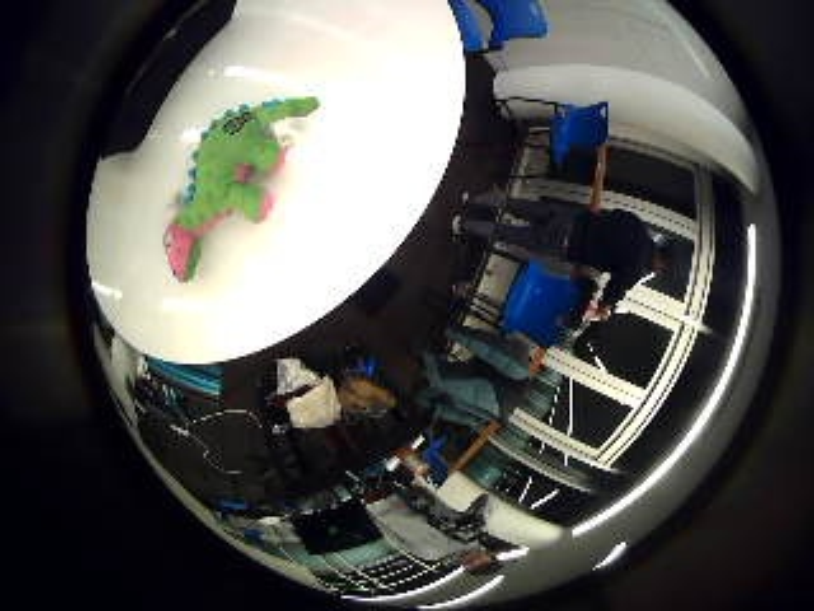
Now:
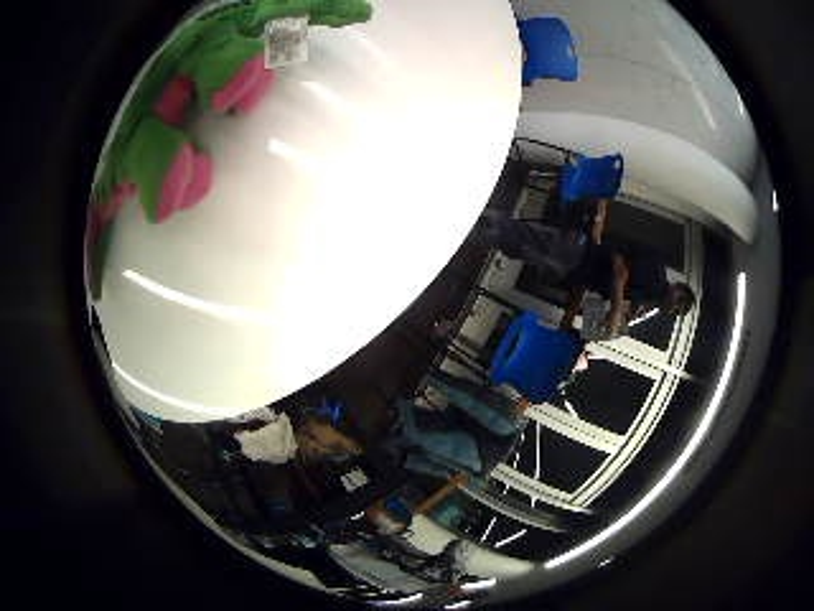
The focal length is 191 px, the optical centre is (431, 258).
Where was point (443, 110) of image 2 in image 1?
[388, 124]
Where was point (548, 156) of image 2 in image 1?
[540, 110]
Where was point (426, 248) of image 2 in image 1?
[396, 214]
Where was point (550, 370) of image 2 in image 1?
[553, 313]
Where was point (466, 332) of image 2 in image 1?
[486, 291]
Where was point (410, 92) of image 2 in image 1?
[361, 123]
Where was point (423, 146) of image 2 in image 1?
[379, 153]
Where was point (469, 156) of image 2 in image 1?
[417, 146]
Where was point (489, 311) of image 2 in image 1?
[508, 270]
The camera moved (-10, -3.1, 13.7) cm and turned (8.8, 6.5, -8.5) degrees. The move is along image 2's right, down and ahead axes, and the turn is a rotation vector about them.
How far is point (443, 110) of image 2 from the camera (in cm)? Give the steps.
Match in image 1: (388, 124)
Lens distortion: too large to triangulate
Estimated depth ≈ 20.3 cm
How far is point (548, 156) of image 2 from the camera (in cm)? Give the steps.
Match in image 1: (540, 110)
Lens distortion: too large to triangulate
Estimated depth ≈ 154.4 cm
